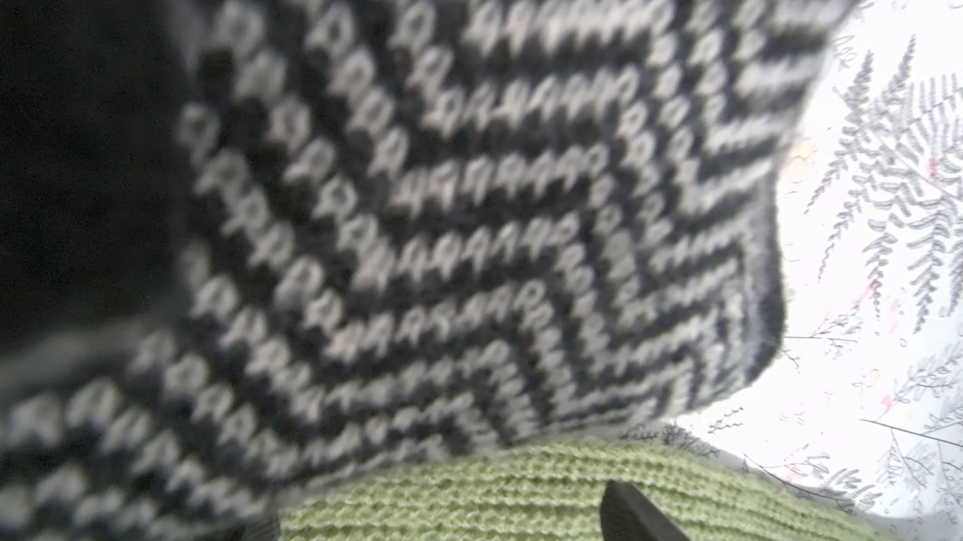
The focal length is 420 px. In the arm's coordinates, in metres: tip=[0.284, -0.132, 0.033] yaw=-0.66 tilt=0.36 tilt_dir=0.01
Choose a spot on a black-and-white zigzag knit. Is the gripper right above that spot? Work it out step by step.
Black-and-white zigzag knit: pixel (471, 24)
Spot straight below the gripper: (408, 440)
Gap right in the image ≈ -0.004 m
Gap up in the image ≈ 0.085 m
Image right, in the arm's axes = (cos(yaw), sin(yaw)) = (cos(-0.66), sin(-0.66)) = (0.790, -0.613)
Image up, in the arm's axes = (-sin(yaw), cos(yaw)) = (0.613, 0.790)
Move = gap right × image right + gap up × image up = -0.004 × (0.790, -0.613) + 0.085 × (0.613, 0.790) = (0.049, 0.070) m
Goal = tip + move = (0.284, -0.132) + (0.049, 0.070) = (0.333, -0.062) m
Length of the move = √(0.049² + 0.070²) = 0.085 m
Lined up (within 0.02 m)? 0.085 ≥ 0.02, so no
